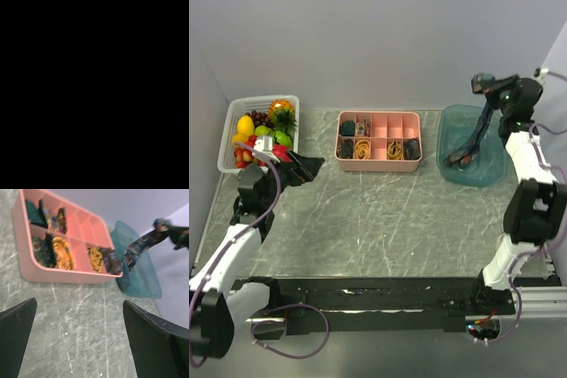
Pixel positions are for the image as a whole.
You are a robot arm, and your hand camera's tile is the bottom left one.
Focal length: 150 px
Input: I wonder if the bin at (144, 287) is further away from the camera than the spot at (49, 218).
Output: Yep.
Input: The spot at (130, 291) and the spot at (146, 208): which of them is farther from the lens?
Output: The spot at (146, 208).
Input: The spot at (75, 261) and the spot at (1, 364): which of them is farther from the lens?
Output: The spot at (75, 261).
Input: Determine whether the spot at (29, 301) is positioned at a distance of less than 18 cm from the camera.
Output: Yep.
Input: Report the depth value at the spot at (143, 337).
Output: 10.0 cm.
